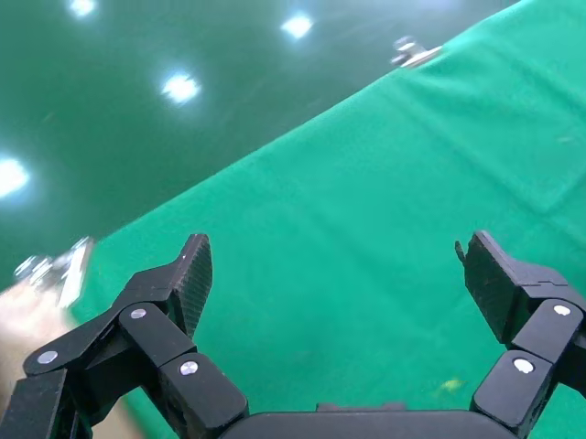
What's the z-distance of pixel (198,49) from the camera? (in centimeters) I'd estimate 60.9 centimeters.
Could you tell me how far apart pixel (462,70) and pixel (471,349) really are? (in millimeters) About 460 millimeters, straight-line.
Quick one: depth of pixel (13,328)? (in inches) The depth is 16.1 inches.
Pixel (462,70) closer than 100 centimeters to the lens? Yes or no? Yes.
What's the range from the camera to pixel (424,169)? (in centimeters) About 55.5 centimeters from the camera.
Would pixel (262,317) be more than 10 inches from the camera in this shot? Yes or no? Yes.
